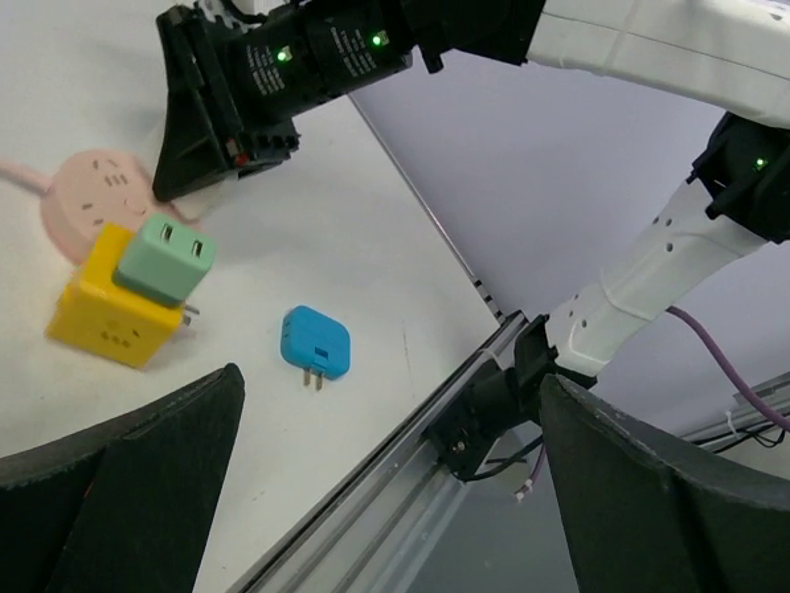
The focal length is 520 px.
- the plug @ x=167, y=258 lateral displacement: 131mm left.
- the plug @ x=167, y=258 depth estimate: 286mm.
